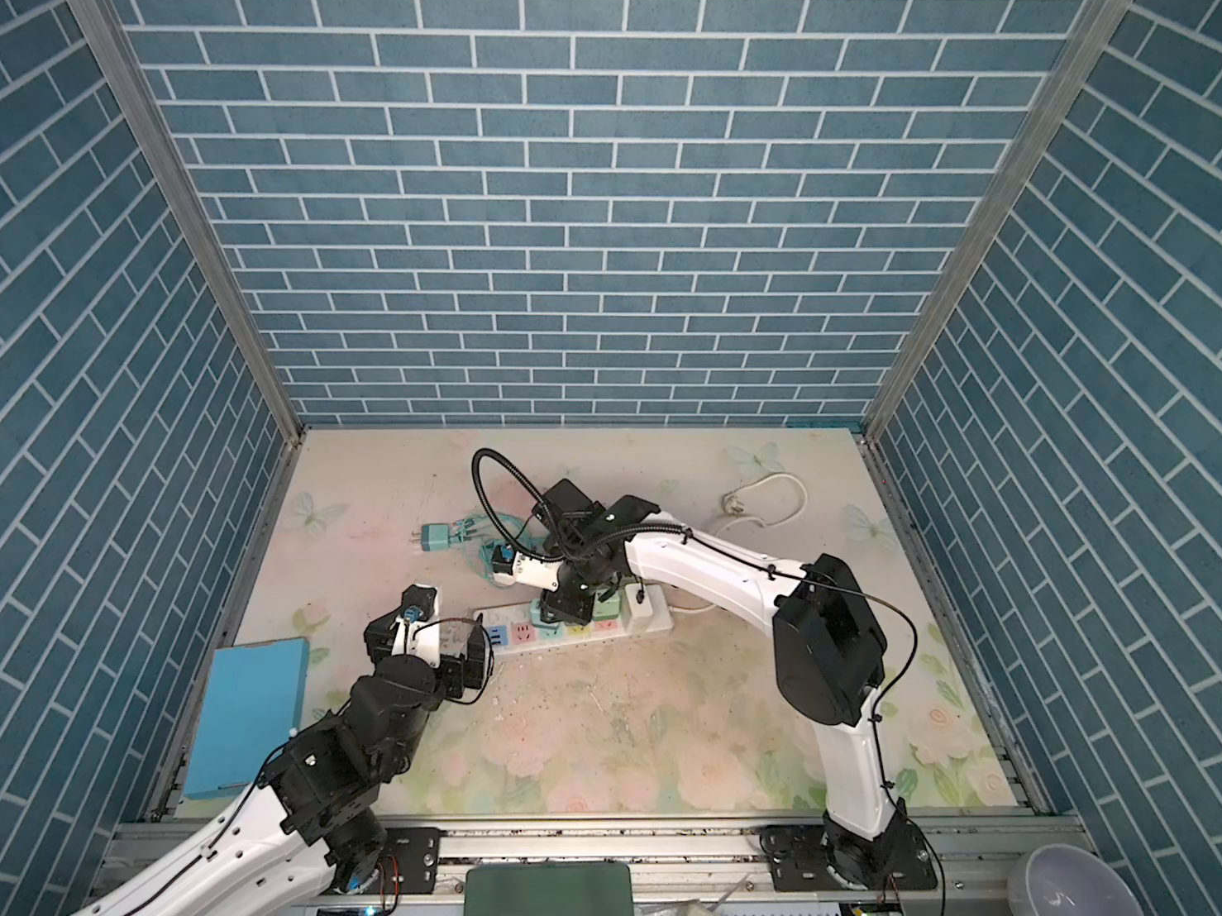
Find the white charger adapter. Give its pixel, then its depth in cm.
(642, 614), 88.4 cm
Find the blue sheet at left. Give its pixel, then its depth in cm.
(251, 704), 85.0 cm
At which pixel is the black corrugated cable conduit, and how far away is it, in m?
(483, 451), 0.746 m
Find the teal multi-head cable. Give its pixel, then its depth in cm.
(494, 527), 78.1 cm
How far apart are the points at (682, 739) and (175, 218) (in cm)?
105.8
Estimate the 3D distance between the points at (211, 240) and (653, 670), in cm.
95.2
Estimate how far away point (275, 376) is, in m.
1.165
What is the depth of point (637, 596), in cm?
89.2
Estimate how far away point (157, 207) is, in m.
0.878
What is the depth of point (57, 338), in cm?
68.3
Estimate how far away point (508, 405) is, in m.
1.239
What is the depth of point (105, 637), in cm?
76.1
